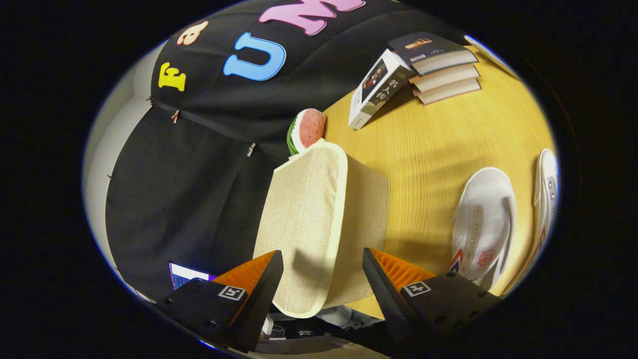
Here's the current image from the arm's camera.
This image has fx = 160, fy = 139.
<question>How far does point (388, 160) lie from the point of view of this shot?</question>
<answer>~33.3 cm</answer>
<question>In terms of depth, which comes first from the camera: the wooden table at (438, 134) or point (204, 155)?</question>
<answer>the wooden table at (438, 134)</answer>
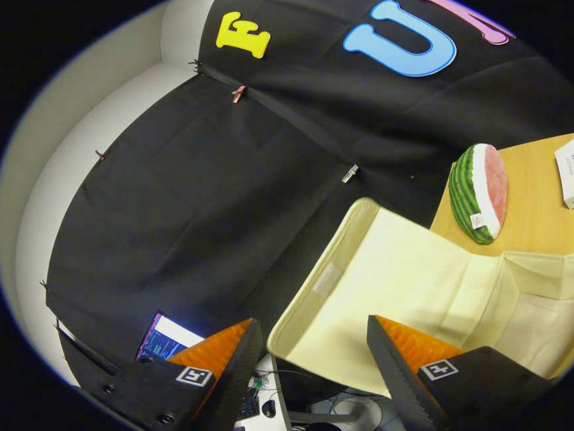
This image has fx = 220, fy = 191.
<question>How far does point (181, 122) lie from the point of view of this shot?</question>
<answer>~87.1 cm</answer>
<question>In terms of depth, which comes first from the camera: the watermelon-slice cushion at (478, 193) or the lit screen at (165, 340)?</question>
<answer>the watermelon-slice cushion</answer>
